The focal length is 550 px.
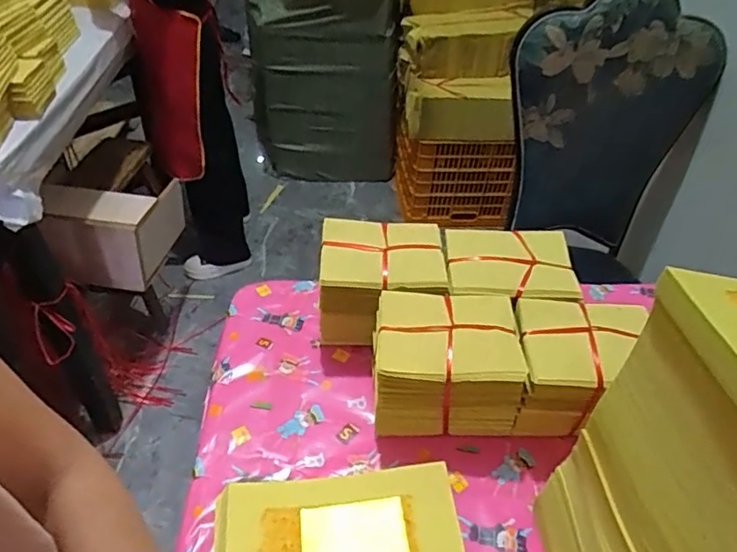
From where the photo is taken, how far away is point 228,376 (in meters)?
0.71

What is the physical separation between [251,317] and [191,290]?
3.890 feet

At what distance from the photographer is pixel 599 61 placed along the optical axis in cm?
108.6

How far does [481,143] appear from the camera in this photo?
1.80 m

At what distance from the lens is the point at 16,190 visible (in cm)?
98.0

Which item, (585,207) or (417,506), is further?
(585,207)

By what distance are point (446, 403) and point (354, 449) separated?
0.13m

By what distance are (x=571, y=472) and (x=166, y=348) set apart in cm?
140.2

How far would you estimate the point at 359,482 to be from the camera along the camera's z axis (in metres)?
0.57

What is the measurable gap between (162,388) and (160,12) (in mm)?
1030

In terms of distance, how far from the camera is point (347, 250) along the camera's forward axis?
709mm

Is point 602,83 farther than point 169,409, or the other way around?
point 169,409

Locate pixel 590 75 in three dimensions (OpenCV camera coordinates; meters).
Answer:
(0.454, -0.411, 1.118)

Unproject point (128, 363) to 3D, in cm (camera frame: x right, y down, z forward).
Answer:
(-68.1, 24.8, 157.0)

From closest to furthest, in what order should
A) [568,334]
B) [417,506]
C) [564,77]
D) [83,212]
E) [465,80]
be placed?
[417,506], [568,334], [564,77], [83,212], [465,80]

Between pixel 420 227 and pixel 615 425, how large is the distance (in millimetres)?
362

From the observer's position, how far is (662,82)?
1.13m

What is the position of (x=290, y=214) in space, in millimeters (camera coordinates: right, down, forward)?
(-306, -245, 2176)

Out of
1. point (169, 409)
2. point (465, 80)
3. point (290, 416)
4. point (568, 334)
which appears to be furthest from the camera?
point (465, 80)

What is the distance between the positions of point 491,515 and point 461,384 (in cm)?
14.7

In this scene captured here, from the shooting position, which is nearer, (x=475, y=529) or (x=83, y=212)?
(x=475, y=529)

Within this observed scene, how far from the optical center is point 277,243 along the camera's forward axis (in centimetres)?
207.9

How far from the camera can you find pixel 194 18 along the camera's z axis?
1495mm
